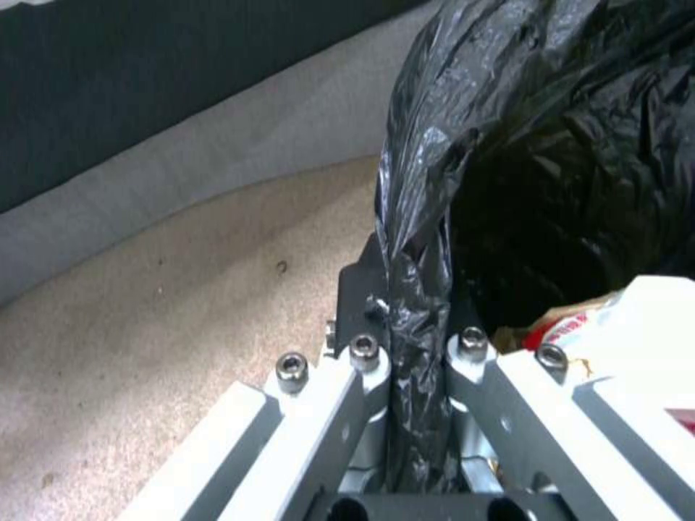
Work out which of the point at (x=240, y=58) and the point at (x=232, y=315) is closer to the camera.
A) the point at (x=240, y=58)
B) the point at (x=232, y=315)
A)
Checking: how far is the point at (x=182, y=300) from my camera right now?
A) 128.2 cm
B) 43.0 cm
C) 221.3 cm
D) 74.3 cm
B)
Check if the point at (x=352, y=234) is closer to camera than the point at (x=212, y=378).
A) Yes
B) No
B)
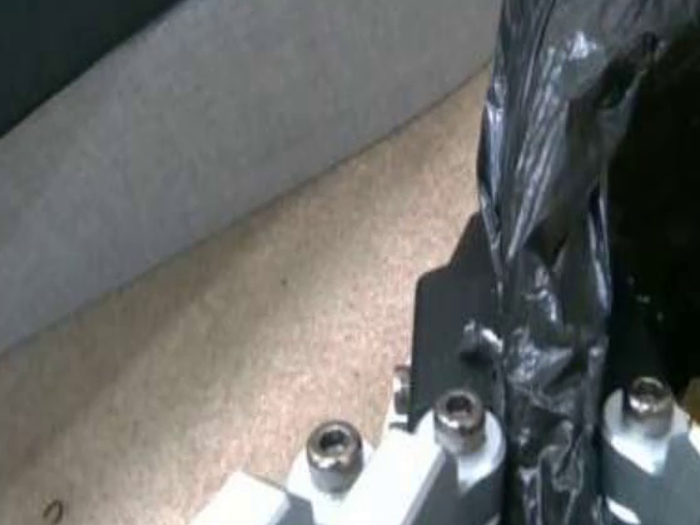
Work out which of the point at (x=15, y=164) and the point at (x=254, y=207) is closer to the camera.
A) the point at (x=15, y=164)
B) the point at (x=254, y=207)
A)
Checking: how far is the point at (x=187, y=496) from my camera right now?
A) 43.4 cm
B) 23.5 cm
A)
Check if the point at (x=284, y=159) is closer to camera than the point at (x=455, y=281).
A) Yes
B) No
B)
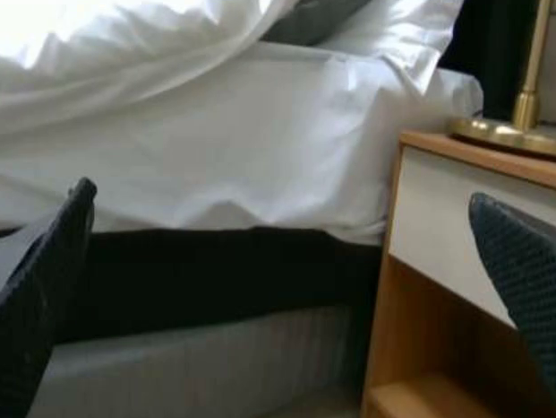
Work out which of the point at (x=278, y=161) and the point at (x=39, y=82) is closer to the camera.
A) the point at (x=278, y=161)
B) the point at (x=39, y=82)
B)
Checking: how far is the point at (x=175, y=138) from my camera right now?
A) 116.2 cm
B) 53.6 cm
B)
Check if the point at (x=14, y=68) is closer to camera than the point at (x=416, y=221).
A) No
B) Yes
B)
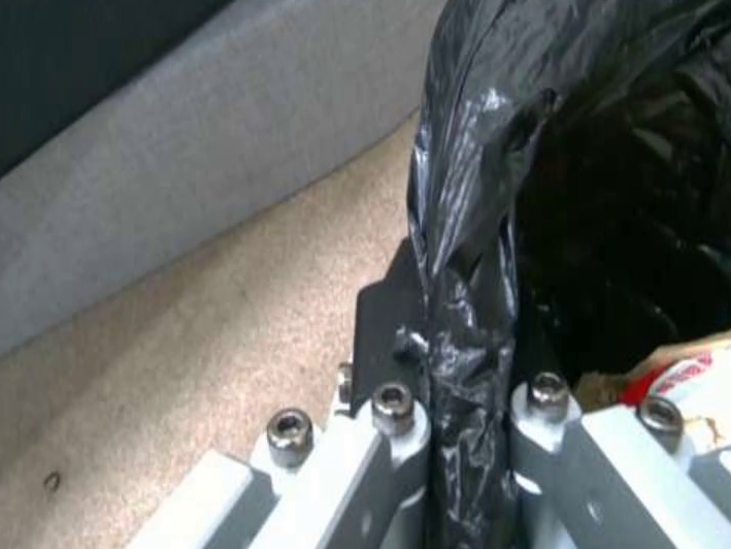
Work out which of the point at (x=154, y=215) and the point at (x=23, y=15) is closer to the camera.
A) the point at (x=23, y=15)
B) the point at (x=154, y=215)
A)
Checking: how far is the point at (x=75, y=102) from my camera right now?
A) 30.8 cm
B) 55.1 cm
A)
